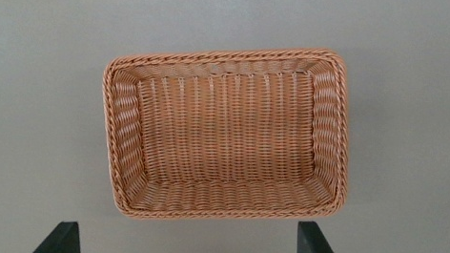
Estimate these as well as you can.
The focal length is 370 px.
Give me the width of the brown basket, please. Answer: 9.3 inches
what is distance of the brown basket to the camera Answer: 23.0 inches
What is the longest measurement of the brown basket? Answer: 13.3 inches
